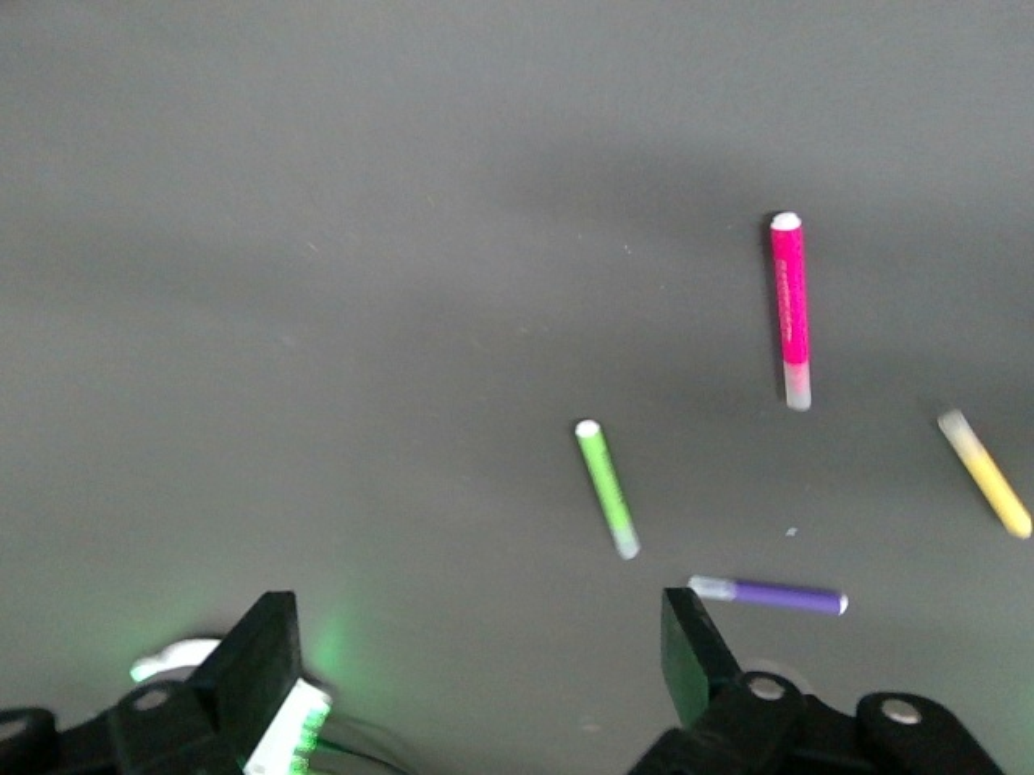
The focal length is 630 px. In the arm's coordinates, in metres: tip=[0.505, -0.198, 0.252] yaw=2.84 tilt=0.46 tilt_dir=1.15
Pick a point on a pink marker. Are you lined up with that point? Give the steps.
Pink marker: at (787, 234)
Spot straight below the gripper: (526, 278)
Offset right in the image ≈ 0.149 m
Offset up in the image ≈ 0.031 m
Image right, in the arm's axes = (cos(yaw), sin(yaw)) = (cos(2.84), sin(2.84)) = (-0.955, 0.297)
Image up, in the arm's axes = (-sin(yaw), cos(yaw)) = (-0.297, -0.955)
Move = offset right × image right + offset up × image up = 0.149 × (-0.955, 0.297) + 0.031 × (-0.297, -0.955) = (-0.152, 0.015) m
Target = tip + move = (0.505, -0.198) + (-0.152, 0.015) = (0.353, -0.183) m
Length of the move = √((-0.152)² + 0.015²) = 0.153 m
Lined up (within 0.02 m)? 0.153 ≥ 0.02, so no
